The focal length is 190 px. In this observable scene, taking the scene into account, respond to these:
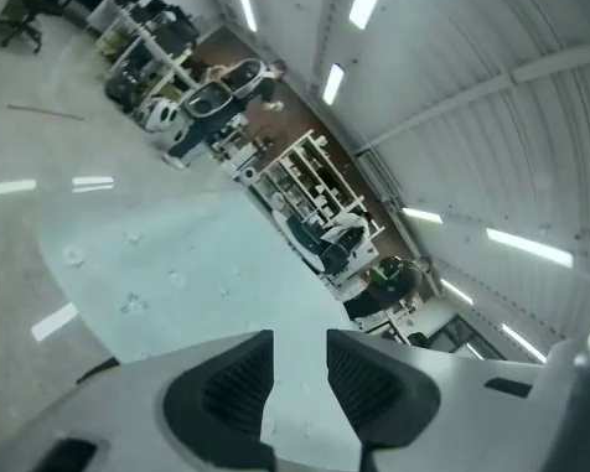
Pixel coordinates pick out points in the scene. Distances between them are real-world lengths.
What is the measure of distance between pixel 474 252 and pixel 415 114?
2824mm

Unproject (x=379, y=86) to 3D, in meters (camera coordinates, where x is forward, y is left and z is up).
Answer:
(2.280, -1.292, 2.330)

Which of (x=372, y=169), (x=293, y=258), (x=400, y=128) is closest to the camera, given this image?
(x=293, y=258)

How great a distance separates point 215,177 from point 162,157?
114.6cm

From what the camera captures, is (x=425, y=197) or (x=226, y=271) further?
(x=425, y=197)

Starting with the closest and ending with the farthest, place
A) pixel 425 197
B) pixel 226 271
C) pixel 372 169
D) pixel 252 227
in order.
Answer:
1. pixel 226 271
2. pixel 252 227
3. pixel 425 197
4. pixel 372 169

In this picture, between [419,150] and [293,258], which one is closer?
[293,258]

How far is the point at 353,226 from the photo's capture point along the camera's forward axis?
2.613 metres

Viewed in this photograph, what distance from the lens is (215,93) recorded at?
1.562 metres

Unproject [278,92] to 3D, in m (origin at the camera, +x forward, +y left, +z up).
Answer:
(4.305, 0.468, 3.863)

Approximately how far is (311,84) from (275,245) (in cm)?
455.2

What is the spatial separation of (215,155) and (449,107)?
13.901 feet

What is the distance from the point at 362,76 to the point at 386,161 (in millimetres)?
2033

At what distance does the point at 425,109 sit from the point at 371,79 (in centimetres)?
104.3

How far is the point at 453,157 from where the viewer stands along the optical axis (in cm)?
204.1

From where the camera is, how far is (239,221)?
1.848 feet

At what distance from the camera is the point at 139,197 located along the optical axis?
1.151 m

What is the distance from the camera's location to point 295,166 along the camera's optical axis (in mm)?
4391

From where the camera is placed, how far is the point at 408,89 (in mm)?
1879

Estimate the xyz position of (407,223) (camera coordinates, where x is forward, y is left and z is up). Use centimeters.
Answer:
(492.9, -325.6, 37.1)

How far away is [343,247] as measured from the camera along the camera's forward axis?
8.370 feet

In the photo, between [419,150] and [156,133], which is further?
[419,150]

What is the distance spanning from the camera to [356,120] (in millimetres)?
3714
